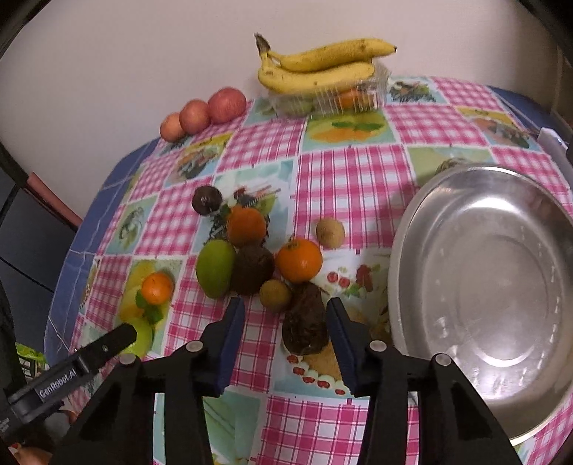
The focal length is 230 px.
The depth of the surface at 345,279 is 7 in.
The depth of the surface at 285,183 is 10 in.
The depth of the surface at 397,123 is 10 in.
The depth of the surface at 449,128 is 8 in.
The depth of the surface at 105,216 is 16 in.
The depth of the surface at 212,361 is 3 in.
